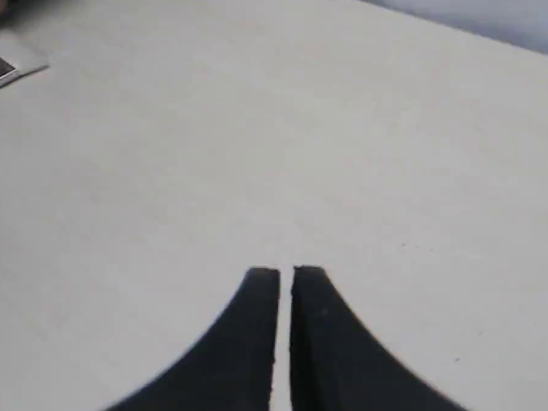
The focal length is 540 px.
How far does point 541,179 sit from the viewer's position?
504mm

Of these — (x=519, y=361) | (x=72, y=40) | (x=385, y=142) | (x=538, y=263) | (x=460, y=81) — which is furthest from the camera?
(x=72, y=40)

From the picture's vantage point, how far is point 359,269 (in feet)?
1.461

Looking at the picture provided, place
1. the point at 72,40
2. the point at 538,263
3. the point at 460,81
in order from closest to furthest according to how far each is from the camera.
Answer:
the point at 538,263 → the point at 460,81 → the point at 72,40

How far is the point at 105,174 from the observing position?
0.532 m

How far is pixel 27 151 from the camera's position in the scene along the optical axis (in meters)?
0.559

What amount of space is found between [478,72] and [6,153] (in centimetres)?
52.1

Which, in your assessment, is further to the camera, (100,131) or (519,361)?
(100,131)

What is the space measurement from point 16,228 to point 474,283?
1.292 feet

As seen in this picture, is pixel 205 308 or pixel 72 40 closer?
pixel 205 308

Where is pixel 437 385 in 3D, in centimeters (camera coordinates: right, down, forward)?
(11.2, 12.3, 37.7)

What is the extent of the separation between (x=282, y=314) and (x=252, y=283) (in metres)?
0.013

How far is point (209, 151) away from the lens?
54.8cm

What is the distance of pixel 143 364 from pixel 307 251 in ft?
0.513

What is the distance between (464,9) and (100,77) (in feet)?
1.522

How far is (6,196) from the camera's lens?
517 millimetres

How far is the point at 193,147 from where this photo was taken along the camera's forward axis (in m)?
0.553

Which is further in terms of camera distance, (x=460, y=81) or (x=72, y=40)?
(x=72, y=40)

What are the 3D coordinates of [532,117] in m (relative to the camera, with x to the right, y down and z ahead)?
(0.268, -0.092, 0.564)

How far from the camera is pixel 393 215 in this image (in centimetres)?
48.1

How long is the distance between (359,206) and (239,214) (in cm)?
10.8

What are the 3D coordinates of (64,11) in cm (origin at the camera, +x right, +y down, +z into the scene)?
(-29.4, -27.3, 76.1)

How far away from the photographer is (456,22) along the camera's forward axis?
0.710 metres
